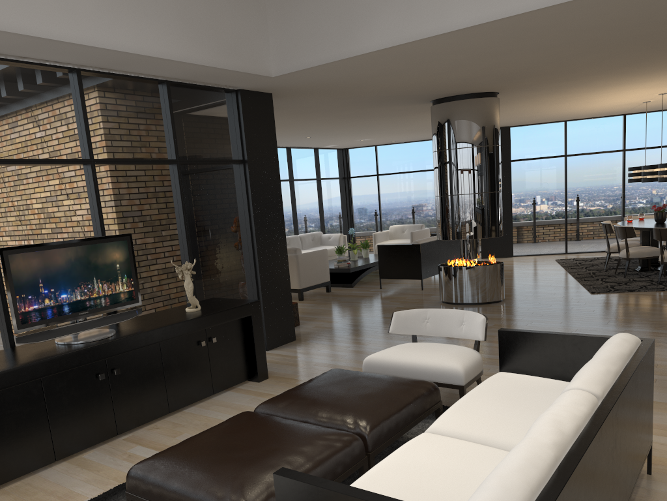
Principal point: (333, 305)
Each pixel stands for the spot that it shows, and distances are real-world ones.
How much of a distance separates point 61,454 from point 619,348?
3.44 meters

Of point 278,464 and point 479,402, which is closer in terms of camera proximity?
point 278,464

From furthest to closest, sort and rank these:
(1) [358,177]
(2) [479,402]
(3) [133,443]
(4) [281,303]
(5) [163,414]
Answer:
(1) [358,177] → (4) [281,303] → (5) [163,414] → (3) [133,443] → (2) [479,402]

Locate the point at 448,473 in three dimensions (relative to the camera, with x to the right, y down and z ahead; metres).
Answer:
(0.45, 0.65, 2.23)

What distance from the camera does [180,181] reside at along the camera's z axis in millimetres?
5305

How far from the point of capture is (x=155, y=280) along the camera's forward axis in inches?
205

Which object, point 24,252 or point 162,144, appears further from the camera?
point 162,144

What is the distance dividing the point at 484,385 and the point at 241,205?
3688 mm

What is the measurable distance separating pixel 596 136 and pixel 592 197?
1.23 m

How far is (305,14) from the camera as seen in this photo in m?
5.03

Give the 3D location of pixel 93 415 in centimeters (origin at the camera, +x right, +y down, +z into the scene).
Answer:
(-167, 77, 400)

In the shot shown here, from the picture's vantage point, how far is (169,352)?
4505 mm

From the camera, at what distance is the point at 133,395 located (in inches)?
168

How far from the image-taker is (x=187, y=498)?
2424 mm

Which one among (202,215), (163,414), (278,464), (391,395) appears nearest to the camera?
(278,464)

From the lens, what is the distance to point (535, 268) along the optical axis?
34.8ft

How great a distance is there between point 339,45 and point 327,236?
801cm

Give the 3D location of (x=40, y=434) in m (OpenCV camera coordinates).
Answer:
(-1.89, 0.83, 3.71)

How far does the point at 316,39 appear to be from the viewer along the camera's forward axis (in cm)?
502

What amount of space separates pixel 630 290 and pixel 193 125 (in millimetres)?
6066

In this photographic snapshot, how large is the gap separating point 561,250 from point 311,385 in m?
10.2

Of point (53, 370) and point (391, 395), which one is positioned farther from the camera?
point (53, 370)

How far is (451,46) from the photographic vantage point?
4.78 m
